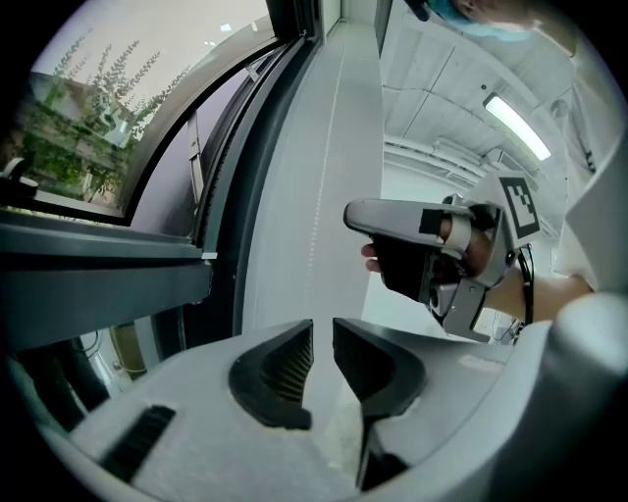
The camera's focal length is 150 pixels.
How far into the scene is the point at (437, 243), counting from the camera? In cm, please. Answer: Around 9.2 centimeters.
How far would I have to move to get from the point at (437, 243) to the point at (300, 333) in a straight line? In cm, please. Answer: roughly 11.6 centimeters
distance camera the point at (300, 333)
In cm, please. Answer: Roughly 8.8 centimeters from the viewpoint.
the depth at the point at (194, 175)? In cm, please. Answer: Maybe 22.6 centimeters.
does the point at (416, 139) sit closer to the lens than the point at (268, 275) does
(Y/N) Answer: N
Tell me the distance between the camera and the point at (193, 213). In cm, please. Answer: The camera is 22.6 centimeters from the point at (193, 213).
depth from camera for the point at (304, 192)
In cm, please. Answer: That's 26.7 centimeters.
